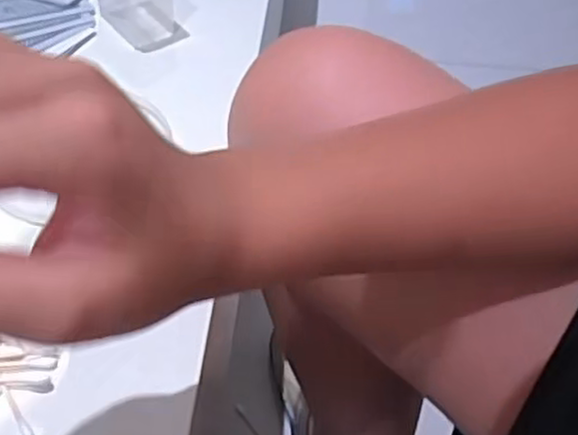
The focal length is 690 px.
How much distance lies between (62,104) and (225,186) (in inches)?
2.93

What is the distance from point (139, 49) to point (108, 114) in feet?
1.144

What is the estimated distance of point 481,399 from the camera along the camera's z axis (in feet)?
1.124

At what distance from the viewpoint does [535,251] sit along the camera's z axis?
0.932ft

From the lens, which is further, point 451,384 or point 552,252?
point 451,384

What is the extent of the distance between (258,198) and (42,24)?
1.122 ft

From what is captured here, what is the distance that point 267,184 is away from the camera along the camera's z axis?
23.8cm

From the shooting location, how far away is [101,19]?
51.3cm

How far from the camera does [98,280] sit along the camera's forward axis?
0.173m

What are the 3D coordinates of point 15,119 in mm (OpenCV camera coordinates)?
(-63, -23, 153)

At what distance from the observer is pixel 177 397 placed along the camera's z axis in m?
0.319

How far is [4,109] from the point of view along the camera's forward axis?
156mm

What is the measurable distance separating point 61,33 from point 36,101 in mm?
361

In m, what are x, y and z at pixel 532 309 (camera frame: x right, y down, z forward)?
(0.107, 0.039, 0.322)

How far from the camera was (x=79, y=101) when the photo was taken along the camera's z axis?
16.4 cm

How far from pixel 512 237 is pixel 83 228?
0.173 metres

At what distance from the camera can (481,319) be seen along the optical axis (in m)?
0.328

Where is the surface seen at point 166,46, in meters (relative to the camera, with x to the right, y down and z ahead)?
(-0.092, -0.128, 0.501)

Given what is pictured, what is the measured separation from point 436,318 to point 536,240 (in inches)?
2.83
